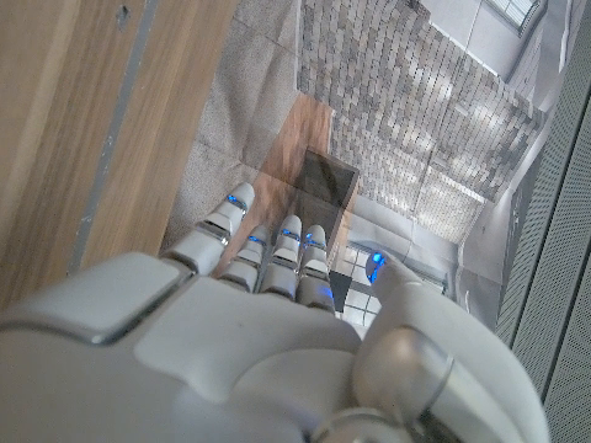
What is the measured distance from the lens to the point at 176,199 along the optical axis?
0.510 metres

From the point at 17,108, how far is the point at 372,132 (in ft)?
1.795

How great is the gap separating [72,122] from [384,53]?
59.4 centimetres

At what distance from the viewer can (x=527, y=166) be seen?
679 millimetres

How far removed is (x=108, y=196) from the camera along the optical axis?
0.273 m

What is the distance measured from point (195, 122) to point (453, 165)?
22.68 inches

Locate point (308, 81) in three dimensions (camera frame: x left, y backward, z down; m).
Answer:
(-0.030, -0.555, -0.260)

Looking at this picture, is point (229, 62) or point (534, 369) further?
point (534, 369)

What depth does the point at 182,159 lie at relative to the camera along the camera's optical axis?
472 millimetres

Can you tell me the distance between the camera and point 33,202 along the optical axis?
185 mm

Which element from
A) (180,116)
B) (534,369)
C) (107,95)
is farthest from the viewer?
(534,369)

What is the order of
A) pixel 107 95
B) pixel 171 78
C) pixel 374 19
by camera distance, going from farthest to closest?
pixel 374 19 → pixel 171 78 → pixel 107 95

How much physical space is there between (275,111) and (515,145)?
2.090 feet

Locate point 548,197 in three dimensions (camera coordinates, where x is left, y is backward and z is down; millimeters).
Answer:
(-1255, -1213, -112)

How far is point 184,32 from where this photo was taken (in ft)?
1.051

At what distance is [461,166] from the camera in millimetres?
639

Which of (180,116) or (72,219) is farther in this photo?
(180,116)

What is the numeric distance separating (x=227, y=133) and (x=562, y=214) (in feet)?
4.961

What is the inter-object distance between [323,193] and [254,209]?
144 millimetres

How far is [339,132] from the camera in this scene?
0.571 m

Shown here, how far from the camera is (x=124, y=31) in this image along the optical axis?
218 millimetres

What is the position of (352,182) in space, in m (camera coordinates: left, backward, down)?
(-0.126, -0.575, -0.077)

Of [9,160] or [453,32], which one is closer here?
[9,160]
